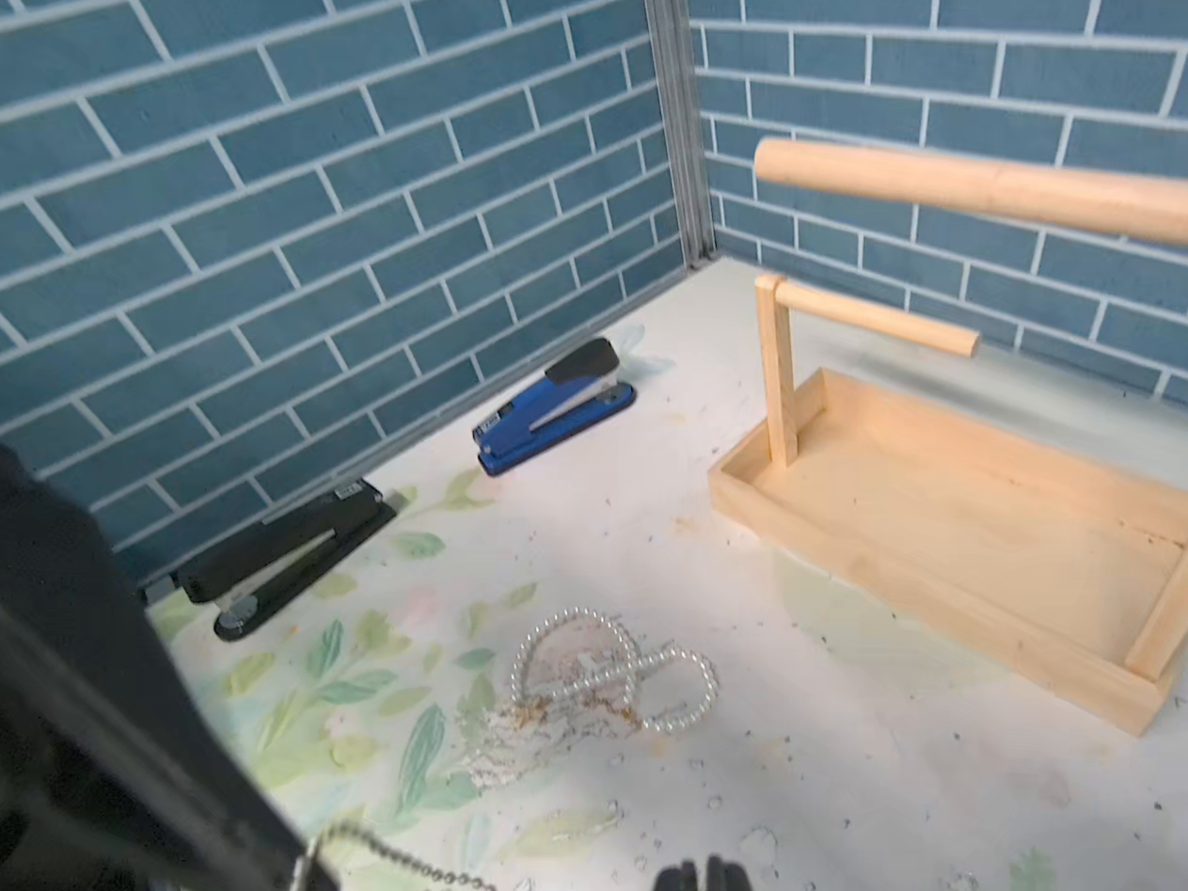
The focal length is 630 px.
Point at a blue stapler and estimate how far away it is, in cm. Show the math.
Pixel: (575, 397)
Opposite edges: (476, 442), (617, 369)
Size in the image = √((617 − 476)² + (442 − 369)²) = 159 px
Real size ≈ 14.3 cm
Distance from the camera = focal length × real size / size in the image = 630 × 14.3 / 159 = 56.7 cm
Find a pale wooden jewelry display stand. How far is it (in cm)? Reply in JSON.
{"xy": [1051, 558], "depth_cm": 43.2}
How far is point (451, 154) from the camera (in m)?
0.619
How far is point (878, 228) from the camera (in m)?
0.661
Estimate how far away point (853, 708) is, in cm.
38.1
